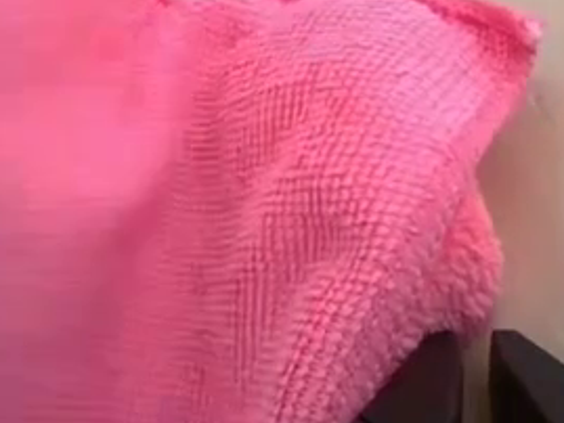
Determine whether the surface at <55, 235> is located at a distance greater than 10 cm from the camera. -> yep
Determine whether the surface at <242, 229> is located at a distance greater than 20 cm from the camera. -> nope
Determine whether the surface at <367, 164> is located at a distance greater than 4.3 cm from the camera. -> yep
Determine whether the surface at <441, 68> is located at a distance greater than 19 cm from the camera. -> nope
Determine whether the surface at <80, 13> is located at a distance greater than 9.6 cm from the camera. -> yep
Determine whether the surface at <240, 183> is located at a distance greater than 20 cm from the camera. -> nope
